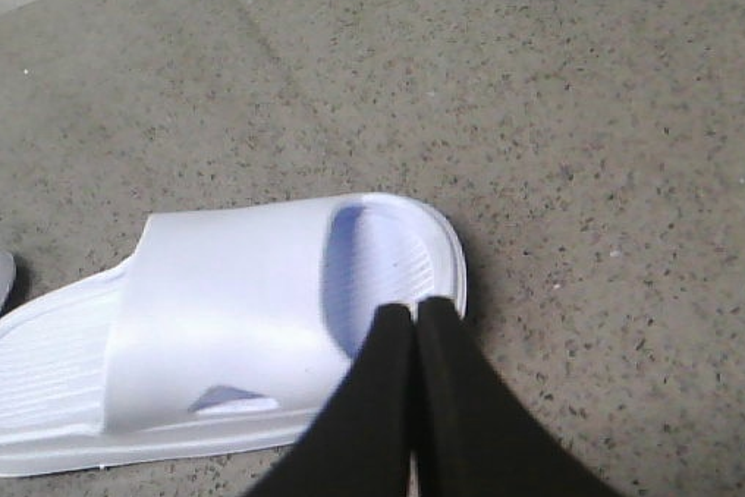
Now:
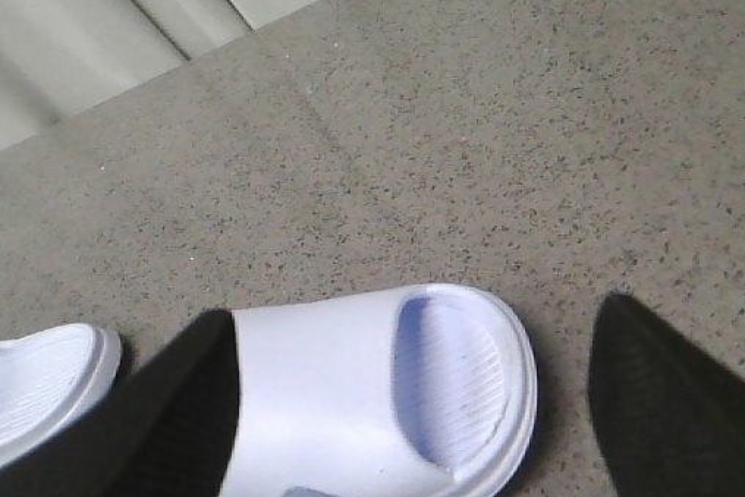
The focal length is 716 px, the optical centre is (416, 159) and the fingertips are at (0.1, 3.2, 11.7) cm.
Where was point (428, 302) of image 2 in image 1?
[363, 211]
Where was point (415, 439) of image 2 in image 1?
[343, 341]
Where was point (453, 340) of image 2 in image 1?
[386, 248]
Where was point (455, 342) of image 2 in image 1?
[388, 250]
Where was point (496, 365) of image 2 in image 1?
[427, 272]
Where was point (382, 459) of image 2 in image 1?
[308, 359]
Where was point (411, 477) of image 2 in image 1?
[337, 376]
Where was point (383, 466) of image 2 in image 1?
[309, 366]
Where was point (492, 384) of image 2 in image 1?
[421, 290]
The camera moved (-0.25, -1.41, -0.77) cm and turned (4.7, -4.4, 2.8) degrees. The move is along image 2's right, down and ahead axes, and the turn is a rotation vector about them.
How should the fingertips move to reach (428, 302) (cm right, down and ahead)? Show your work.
Same point in image 1: (363, 211)
Lens distortion: small
Corrected for the turn = (363, 211) rotated by (-4.7, 4.4, -2.8) degrees = (422, 272)
Disparity in y = 272 - 302 = -30 px
Pixels from centre = 272 - 159 = 113 px
Depth = (focal length × move down - pixels from centre × move ahead) / disparity = (716 × (-1.41) - 113 × (-0.77)) / (-30) = (-1009.56 - (-87.01)) / (-30) = -922.55 / (-30) = 30.8 cm
Right of the camera = (x - centre x) × depth / focal length = (428 - 416) × 30.8 / 716 = 0.5 cm
Down from the camera = (y - centre y) × depth / focal length = (302 - 159) × 30.8 / 716 = 6.2 cm
Offset = (right, down, depth) - fingertips = (0.5, 6.2, 30.8) - (0.1, 3.2, 11.7) = (0.4, 3.0, 19.1) cm
Between the fingers? no
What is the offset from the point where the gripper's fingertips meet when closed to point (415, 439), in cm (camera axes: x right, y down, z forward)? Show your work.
Same point in image 1: (343, 341)
Lens distortion: small
Corrected for the turn = (343, 341) rotated by (-4.7, 4.4, -2.8) degrees = (408, 406)
Disparity in y = 406 - 439 = -33 px
Pixels from centre = 406 - 159 = 247 px
Depth = (focal length × move down - pixels from centre × move ahead) / disparity = (716 × (-1.41) - 247 × (-0.77)) / (-33) = (-1009.56 - (-190.19)) / (-33) = -819.37 / (-33) = 24.8 cm
Right of the camera = (x - centre x) × depth / focal length = (415 - 416) × 24.8 / 716 = 0.0 cm
Down from the camera = (y - centre y) × depth / focal length = (439 - 159) × 24.8 / 716 = 9.7 cm
Offset = (right, down, depth) - fingertips = (0.0, 9.7, 24.8) - (0.1, 3.2, 11.7) = (-0.1, 6.5, 13.1) cm
Between the fingers? no
